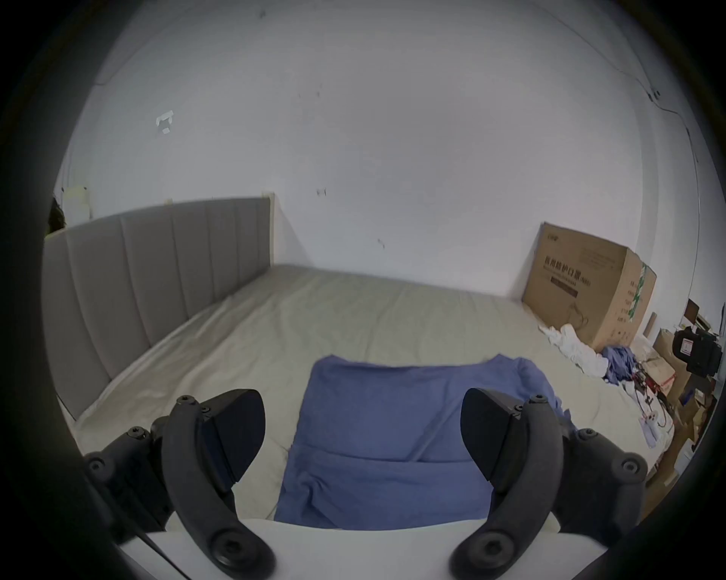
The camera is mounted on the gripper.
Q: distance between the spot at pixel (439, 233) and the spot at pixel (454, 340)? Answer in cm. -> Best guess: 60.1 centimetres.
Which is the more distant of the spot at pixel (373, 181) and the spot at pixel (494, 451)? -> The spot at pixel (373, 181) is more distant.
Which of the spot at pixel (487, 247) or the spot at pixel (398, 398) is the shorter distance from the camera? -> Closer: the spot at pixel (398, 398)
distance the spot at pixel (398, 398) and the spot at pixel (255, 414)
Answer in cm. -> ~38.6 centimetres
